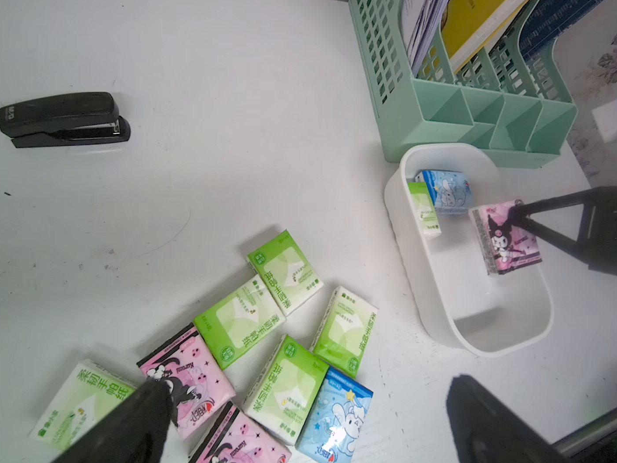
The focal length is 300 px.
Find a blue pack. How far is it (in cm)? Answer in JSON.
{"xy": [329, 434], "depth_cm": 27.4}
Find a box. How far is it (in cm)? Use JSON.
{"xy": [344, 332], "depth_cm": 30.9}
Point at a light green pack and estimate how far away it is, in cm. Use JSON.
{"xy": [279, 398], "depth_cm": 27.2}
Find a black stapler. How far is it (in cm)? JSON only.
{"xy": [63, 120], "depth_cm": 29.2}
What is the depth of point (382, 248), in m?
0.390
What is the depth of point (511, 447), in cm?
6.8
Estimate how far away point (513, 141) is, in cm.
50.5
